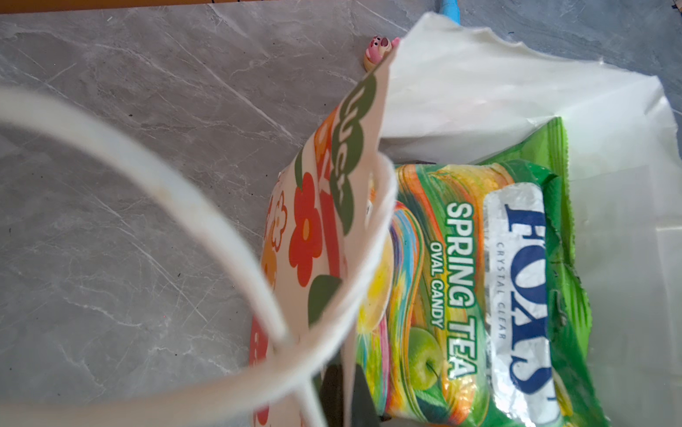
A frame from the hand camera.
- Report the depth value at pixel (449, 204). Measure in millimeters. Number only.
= 131
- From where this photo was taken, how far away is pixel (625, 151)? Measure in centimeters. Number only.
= 15.4
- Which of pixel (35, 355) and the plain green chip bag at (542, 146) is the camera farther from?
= pixel (35, 355)
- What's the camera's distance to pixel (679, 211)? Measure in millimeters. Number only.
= 135
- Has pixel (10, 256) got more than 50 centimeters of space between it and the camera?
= nope
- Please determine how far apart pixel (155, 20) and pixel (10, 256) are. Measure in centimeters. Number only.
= 32.3
